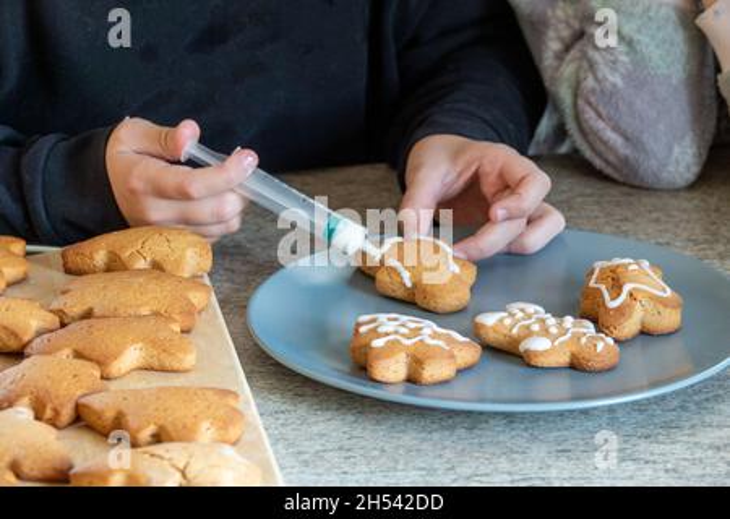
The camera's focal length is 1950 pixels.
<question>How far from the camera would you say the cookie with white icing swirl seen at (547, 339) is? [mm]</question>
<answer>Its depth is about 981 mm.</answer>
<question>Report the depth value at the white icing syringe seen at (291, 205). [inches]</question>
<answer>Roughly 43.5 in.</answer>
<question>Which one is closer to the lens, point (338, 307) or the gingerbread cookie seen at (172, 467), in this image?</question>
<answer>The closer one is the gingerbread cookie seen at (172, 467).</answer>
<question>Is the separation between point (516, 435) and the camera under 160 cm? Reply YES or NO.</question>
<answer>YES</answer>
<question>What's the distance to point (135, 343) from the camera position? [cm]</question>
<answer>I'd estimate 94.2 cm.</answer>
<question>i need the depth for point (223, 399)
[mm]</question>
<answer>The camera is 892 mm from point (223, 399).</answer>
